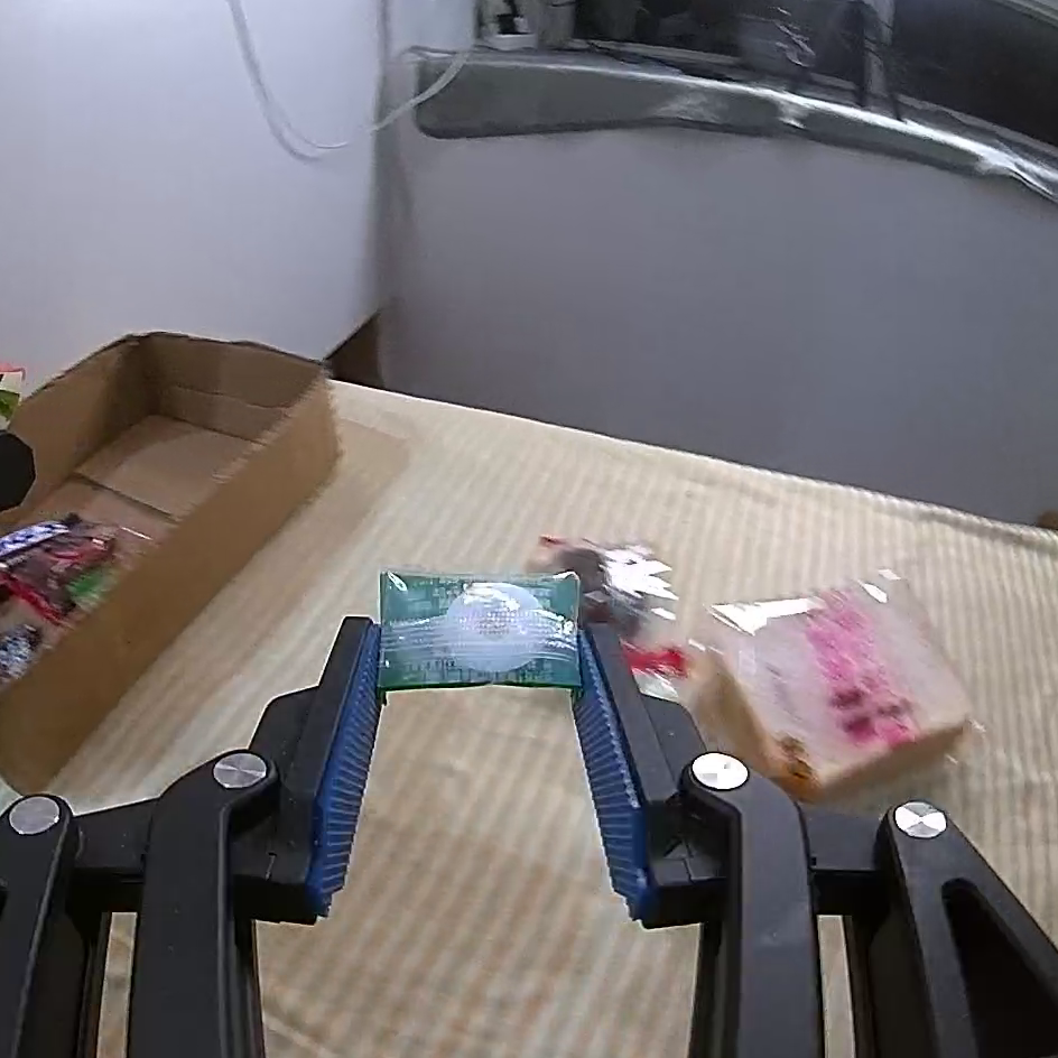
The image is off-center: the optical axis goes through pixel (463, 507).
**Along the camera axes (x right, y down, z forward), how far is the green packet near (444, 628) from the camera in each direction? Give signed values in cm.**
[-0.4, 2.7, 11.2]

